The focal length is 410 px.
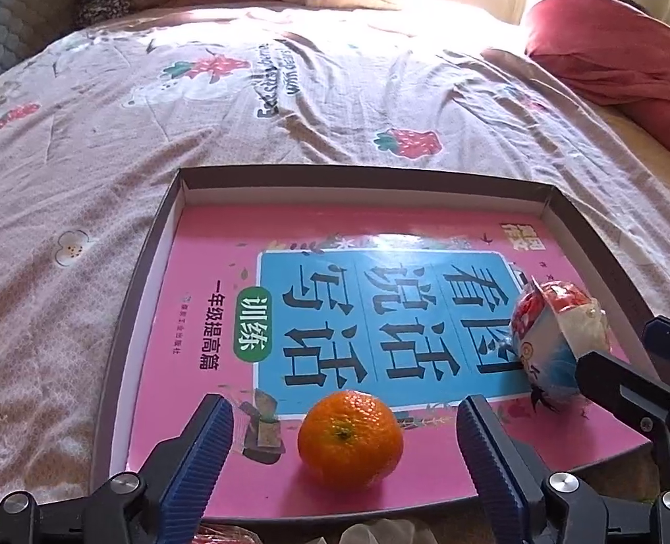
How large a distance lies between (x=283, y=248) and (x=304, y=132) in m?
0.162

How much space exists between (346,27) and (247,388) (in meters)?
0.703

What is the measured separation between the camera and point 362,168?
28.9 cm

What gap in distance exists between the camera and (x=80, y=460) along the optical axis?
148mm

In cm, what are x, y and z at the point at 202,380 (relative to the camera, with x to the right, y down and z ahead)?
(-6.4, 5.2, 18.5)

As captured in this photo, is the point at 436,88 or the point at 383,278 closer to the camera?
the point at 383,278

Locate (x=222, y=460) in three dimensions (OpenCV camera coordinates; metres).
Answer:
(-0.032, 0.052, 0.103)

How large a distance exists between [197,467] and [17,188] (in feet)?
1.135

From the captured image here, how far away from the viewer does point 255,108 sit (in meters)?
0.399

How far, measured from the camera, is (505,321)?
0.752ft

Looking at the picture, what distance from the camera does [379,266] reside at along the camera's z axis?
0.830 feet

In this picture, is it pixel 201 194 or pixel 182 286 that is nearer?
pixel 182 286

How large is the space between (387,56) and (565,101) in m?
0.289

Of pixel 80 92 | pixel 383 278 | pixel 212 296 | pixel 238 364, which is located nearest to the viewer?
pixel 238 364

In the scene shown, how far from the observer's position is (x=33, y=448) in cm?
14.6

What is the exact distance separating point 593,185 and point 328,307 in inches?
13.76

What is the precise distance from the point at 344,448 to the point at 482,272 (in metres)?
0.167

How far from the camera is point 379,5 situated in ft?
3.182

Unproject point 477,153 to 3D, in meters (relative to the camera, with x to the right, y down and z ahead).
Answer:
(0.146, -0.124, 0.390)

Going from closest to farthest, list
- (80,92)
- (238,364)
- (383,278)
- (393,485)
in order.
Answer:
(393,485) < (238,364) < (383,278) < (80,92)

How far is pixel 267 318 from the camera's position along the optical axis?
21.8cm

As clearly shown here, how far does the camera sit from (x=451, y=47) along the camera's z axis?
66.0 cm

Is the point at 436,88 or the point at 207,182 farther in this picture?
the point at 436,88
